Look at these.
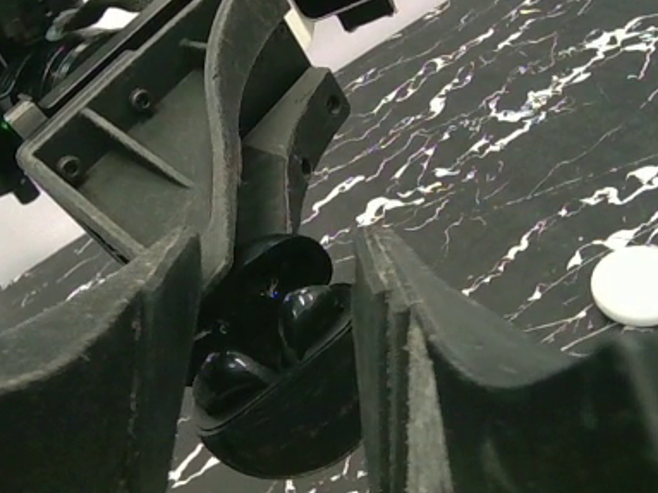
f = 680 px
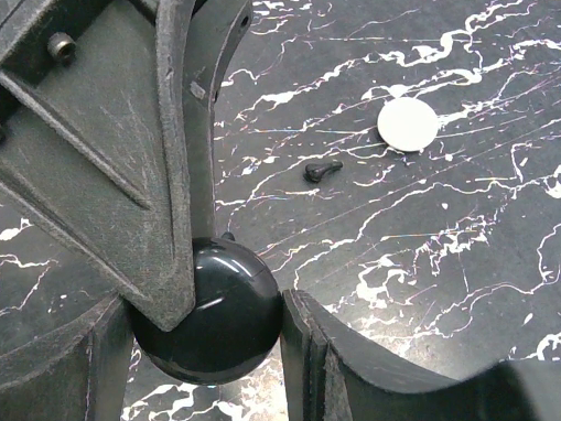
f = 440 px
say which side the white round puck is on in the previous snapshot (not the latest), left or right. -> right
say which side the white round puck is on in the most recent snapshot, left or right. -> right
